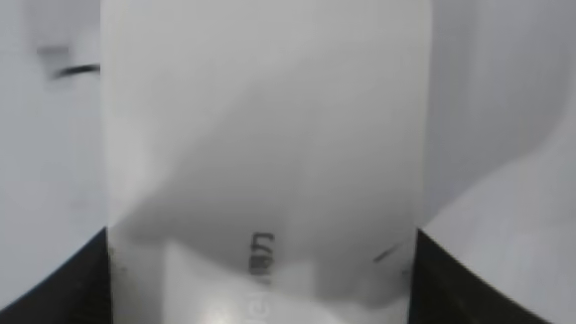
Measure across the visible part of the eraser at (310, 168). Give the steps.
Physical size ≈ 6.1 cm
Endpoints: (106, 168), (422, 168)
Size in pixels = 422 - 106 = 316 px
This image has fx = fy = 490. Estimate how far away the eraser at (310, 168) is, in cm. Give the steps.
Depth = focal length * physical size / size in pixels = 490 * 6.1 / 316 = 9.5 cm
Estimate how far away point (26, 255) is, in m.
0.130
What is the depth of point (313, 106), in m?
0.092
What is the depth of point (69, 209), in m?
0.127
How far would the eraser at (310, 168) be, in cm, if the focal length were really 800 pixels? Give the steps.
Depth = focal length * physical size / size in pixels = 800 * 6.1 / 316 = 15.4 cm
